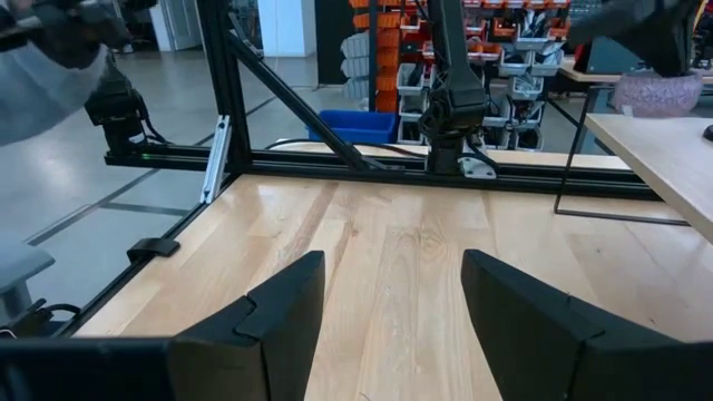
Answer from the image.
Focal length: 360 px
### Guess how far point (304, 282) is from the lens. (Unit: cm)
8.2 cm.

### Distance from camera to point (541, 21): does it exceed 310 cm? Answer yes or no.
No.

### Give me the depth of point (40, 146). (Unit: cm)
326.0 cm.

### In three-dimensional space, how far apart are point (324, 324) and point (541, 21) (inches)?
81.4 in.

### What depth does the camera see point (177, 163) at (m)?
0.690 m.

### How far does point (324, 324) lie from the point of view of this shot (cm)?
35.6 cm.

